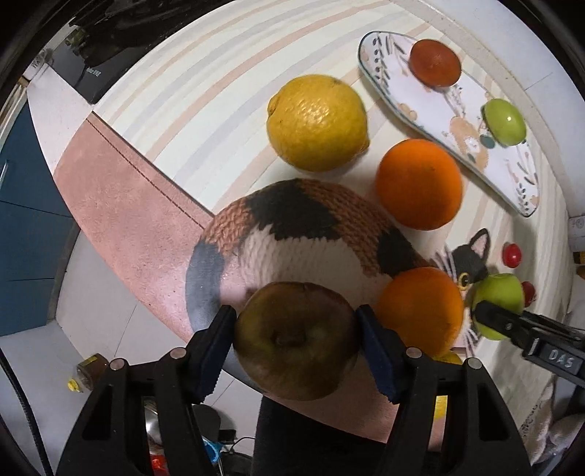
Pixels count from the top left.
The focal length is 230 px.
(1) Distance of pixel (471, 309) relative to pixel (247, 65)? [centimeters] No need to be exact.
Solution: 31 centimeters
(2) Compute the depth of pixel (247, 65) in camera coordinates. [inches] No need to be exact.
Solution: 6 inches
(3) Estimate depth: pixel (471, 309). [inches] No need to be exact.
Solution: 6 inches
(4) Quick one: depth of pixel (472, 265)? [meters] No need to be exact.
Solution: 0.16 meters
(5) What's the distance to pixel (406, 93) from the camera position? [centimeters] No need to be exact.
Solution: 15 centimeters
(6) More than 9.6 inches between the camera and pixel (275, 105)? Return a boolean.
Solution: false
